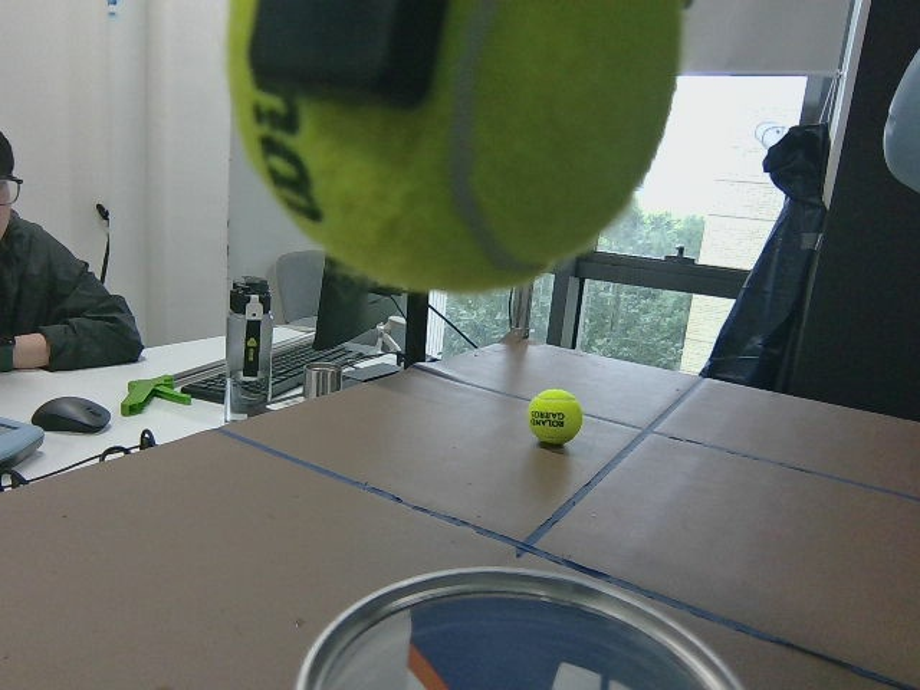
The depth at the ball located at x=554, y=413 is 31.5 in.
Width-wise, the ball located at x=554, y=413 comes in at 2.5 in.
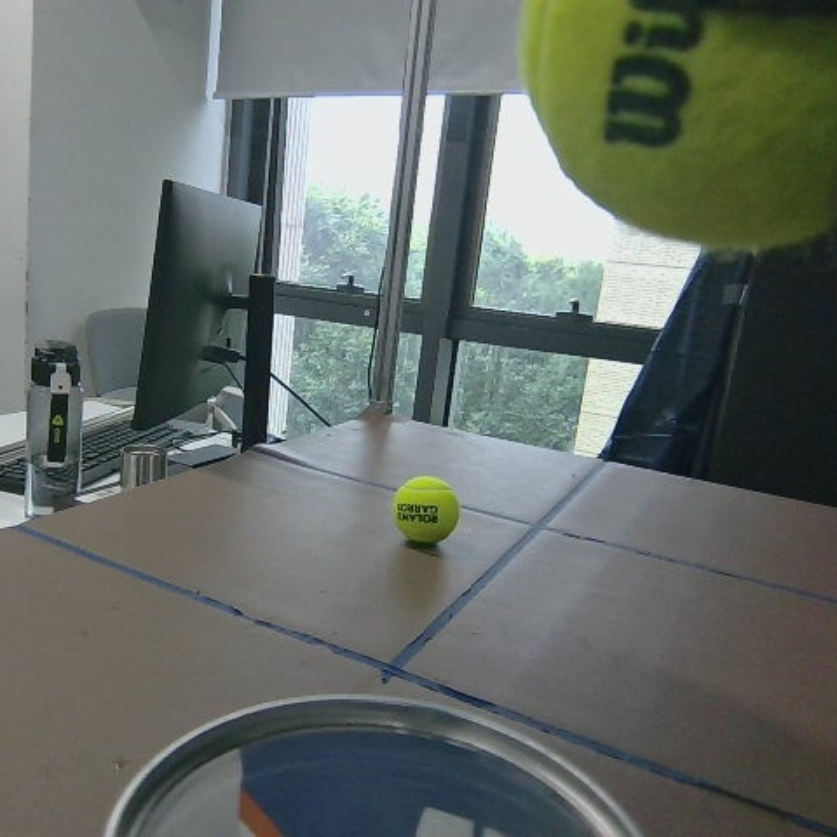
The depth at the ball located at x=428, y=506 is 31.5 in.
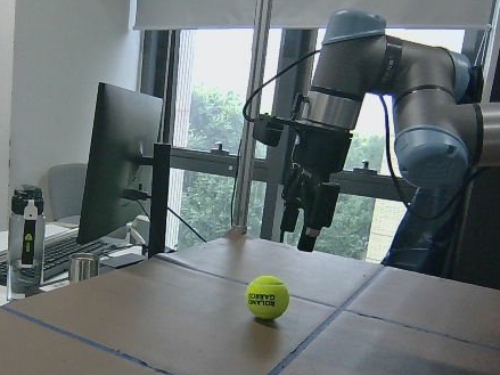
The depth at the ball is 31.6 in.
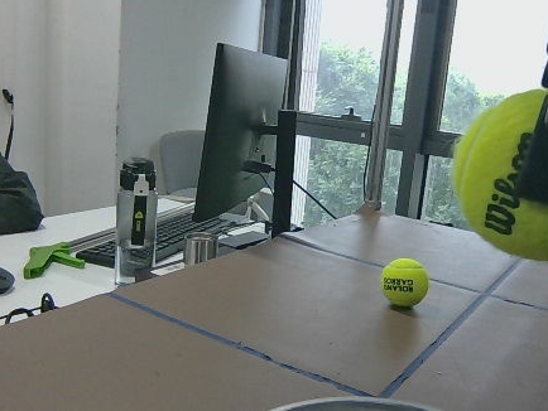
The depth at the ball located at x=404, y=279 is 31.6 in.
